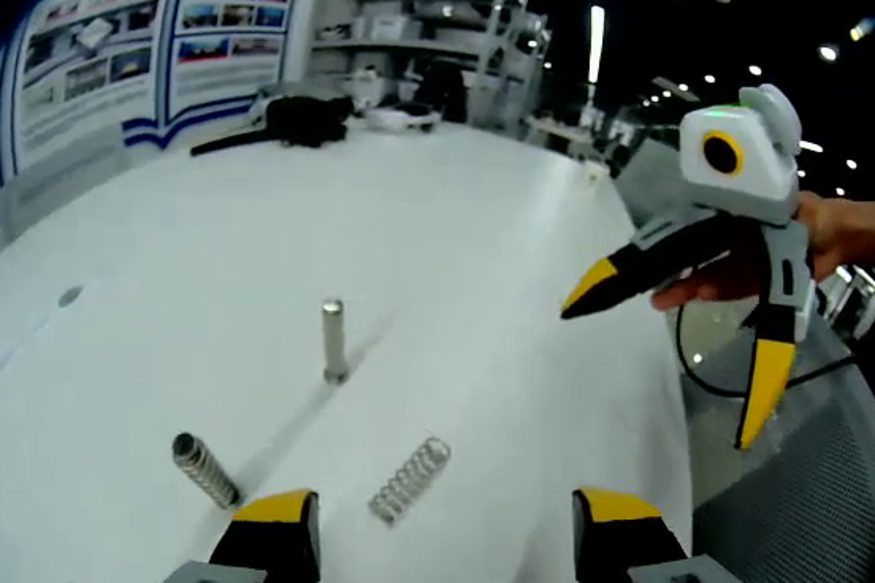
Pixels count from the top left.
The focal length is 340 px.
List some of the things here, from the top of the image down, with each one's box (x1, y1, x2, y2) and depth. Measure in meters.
1. silver metal cylinder: [322, 299, 349, 385]; 0.195 m
2. silver metal cylinder: [173, 432, 241, 509]; 0.096 m
3. silver metal spring: [368, 437, 452, 528]; 0.167 m

